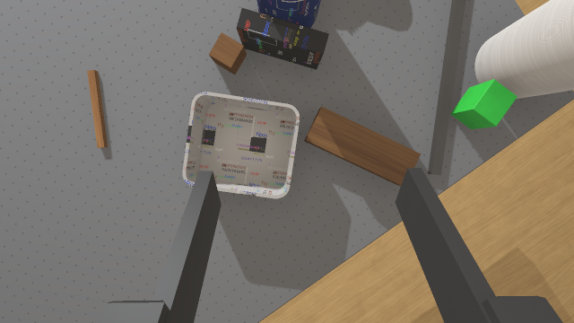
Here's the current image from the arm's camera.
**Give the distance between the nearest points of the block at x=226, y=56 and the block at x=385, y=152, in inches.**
4

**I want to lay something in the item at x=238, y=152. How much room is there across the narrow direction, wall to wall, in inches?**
4

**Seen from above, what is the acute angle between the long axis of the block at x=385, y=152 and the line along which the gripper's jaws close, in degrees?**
26

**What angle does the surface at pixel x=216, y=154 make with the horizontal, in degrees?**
0

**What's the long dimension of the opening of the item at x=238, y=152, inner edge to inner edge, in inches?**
4

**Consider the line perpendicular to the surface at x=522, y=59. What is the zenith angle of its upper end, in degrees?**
87

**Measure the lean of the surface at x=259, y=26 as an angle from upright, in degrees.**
90

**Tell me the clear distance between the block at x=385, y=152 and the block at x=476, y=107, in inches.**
3

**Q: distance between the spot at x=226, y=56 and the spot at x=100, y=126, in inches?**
7

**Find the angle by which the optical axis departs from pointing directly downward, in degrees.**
3

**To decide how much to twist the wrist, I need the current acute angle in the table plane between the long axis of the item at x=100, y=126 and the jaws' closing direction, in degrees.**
85

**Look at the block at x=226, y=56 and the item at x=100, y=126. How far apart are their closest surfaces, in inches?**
6

